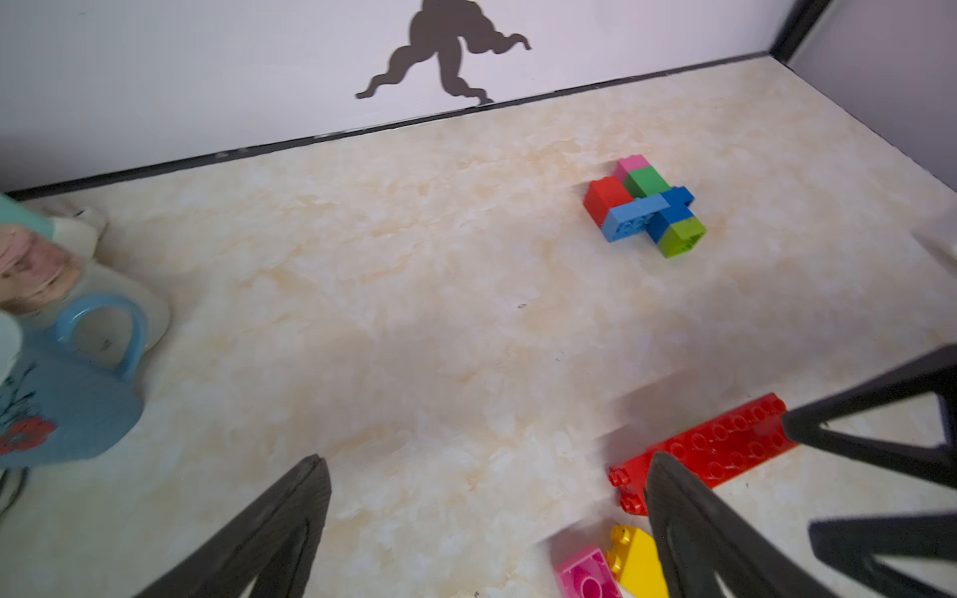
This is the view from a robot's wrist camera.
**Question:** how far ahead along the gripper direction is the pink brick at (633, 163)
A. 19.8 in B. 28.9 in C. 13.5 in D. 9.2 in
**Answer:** C

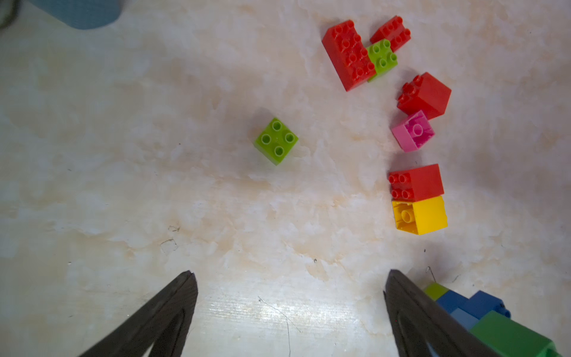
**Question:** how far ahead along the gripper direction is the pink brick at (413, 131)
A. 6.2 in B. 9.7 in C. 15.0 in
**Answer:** A

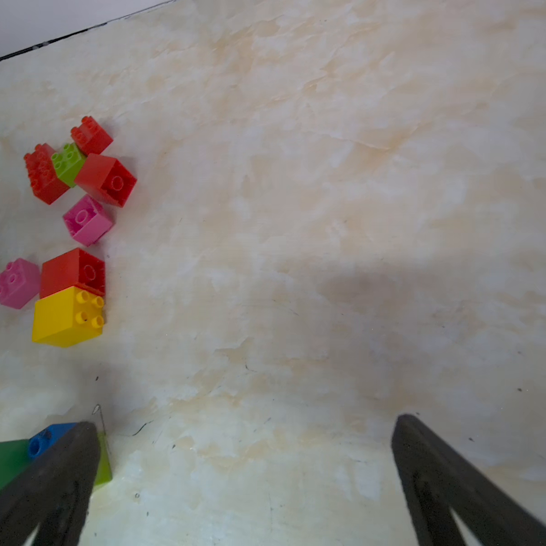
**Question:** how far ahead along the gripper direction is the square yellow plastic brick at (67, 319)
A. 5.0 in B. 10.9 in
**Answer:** A

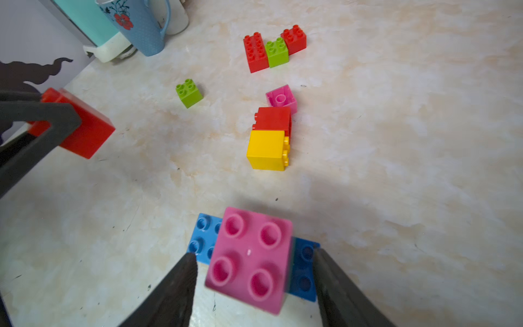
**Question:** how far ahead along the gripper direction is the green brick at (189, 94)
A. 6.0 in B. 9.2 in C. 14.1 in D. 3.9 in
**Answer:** B

